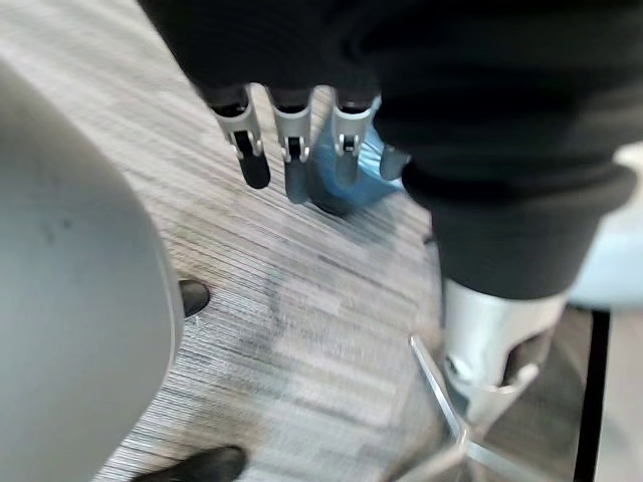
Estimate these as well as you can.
What's the depth to point (379, 273)?
=> 0.681 m
What's the camera's distance to point (173, 342)?
=> 0.153 m
Report the depth value at point (169, 386).
=> 0.496 m
Depth estimate for point (309, 408), please.
=> 0.576 m
Okay, point (118, 207) versus point (489, 329): which one's closer to the camera?
=> point (489, 329)
Where along the depth axis is point (344, 433), counting from the camera?
=> 0.593 m
Please give distance of point (173, 342) from point (169, 386).
=> 0.427 m
Distance from point (489, 329) to point (379, 273)?
=> 0.627 m
